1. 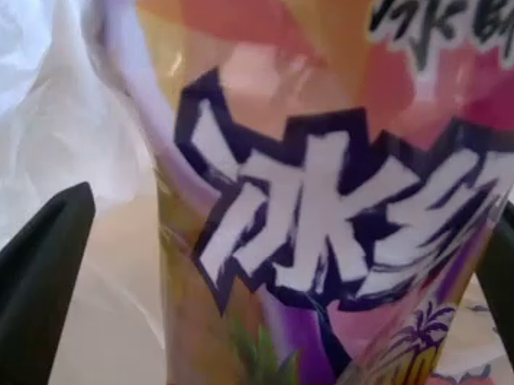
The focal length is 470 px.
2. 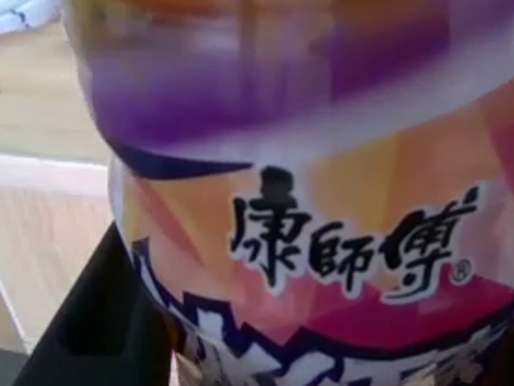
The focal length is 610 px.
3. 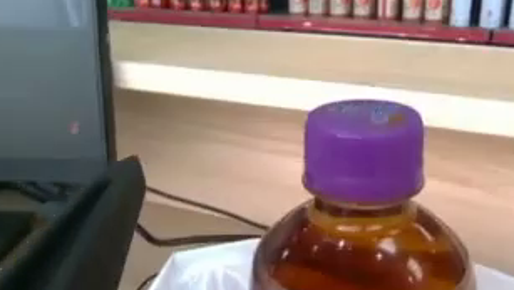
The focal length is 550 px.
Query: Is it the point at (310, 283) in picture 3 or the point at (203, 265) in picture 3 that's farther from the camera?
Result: The point at (203, 265) in picture 3
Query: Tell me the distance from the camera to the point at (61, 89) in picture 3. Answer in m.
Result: 0.376 meters
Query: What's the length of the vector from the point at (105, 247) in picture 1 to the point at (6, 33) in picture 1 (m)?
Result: 0.082 meters
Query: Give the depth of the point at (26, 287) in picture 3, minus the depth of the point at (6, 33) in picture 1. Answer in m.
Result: -0.025 meters
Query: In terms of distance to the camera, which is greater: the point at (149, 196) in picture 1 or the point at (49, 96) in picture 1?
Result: The point at (149, 196) in picture 1
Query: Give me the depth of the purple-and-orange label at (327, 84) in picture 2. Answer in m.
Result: 0.058 meters
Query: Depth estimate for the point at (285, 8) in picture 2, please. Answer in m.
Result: 0.055 meters
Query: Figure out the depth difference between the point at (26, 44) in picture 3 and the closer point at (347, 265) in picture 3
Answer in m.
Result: 0.246 meters
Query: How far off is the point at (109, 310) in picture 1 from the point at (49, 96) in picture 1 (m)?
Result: 0.077 meters
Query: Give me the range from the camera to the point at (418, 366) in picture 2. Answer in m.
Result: 0.078 meters
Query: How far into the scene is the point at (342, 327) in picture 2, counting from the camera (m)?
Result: 0.073 meters
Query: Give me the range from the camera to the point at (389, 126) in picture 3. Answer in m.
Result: 0.126 meters
